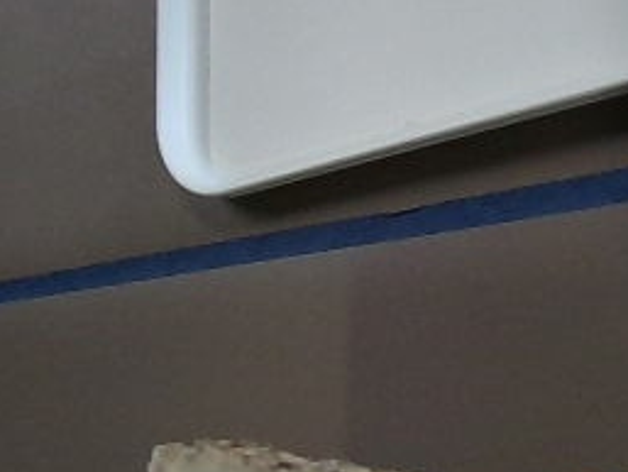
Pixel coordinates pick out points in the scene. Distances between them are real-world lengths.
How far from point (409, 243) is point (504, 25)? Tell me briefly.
The distance of point (504, 25) from point (409, 243) is about 73mm.

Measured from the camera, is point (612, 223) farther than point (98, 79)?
no

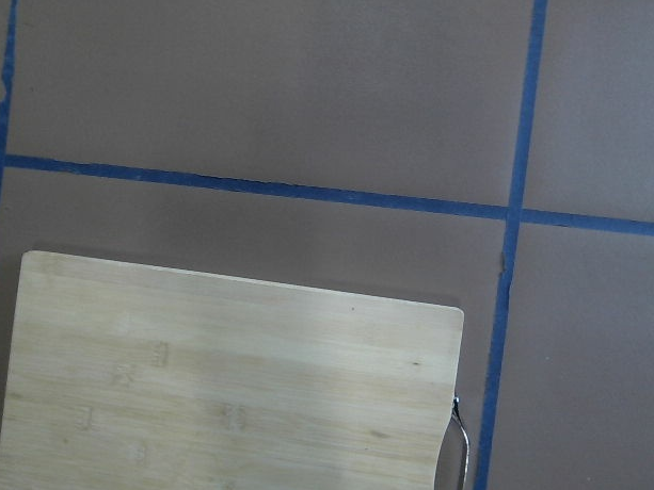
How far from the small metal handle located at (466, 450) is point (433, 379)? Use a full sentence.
The distance of point (433, 379) from the small metal handle located at (466, 450) is about 64mm.

